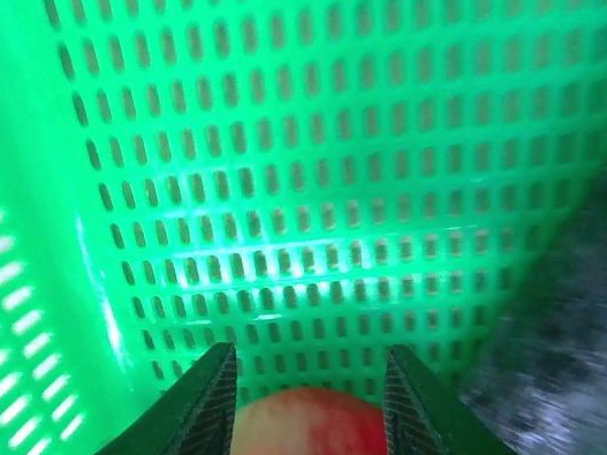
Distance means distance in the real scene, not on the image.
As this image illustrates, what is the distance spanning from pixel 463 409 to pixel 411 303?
6.5 cm

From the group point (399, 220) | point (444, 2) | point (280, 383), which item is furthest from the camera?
point (280, 383)

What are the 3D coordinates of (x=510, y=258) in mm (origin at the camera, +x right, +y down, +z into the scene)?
(57, 9, 125)

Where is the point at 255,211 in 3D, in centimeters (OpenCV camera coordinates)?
(-1.3, -0.4, 12.5)

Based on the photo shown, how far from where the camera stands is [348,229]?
125 millimetres

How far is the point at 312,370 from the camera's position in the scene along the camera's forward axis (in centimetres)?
14.3

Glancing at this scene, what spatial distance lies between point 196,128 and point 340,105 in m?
0.038

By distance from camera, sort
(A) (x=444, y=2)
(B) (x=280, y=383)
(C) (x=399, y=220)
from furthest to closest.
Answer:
(B) (x=280, y=383) > (C) (x=399, y=220) > (A) (x=444, y=2)

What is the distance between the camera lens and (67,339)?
0.136 metres

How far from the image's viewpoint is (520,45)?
104 mm

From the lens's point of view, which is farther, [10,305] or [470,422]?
[10,305]

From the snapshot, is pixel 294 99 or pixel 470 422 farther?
pixel 294 99

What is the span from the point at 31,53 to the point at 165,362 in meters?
0.096

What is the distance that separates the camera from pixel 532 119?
110mm

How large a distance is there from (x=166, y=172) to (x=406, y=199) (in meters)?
0.065

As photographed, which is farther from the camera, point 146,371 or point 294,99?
point 146,371

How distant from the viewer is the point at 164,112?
0.116 metres

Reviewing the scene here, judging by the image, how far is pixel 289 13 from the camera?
0.344 feet

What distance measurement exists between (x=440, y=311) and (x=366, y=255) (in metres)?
0.028

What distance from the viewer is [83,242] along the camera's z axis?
5.14 inches

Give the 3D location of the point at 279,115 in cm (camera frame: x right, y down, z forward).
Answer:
(-0.6, -2.8, 11.4)

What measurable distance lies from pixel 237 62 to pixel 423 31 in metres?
0.045

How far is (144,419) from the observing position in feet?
0.218
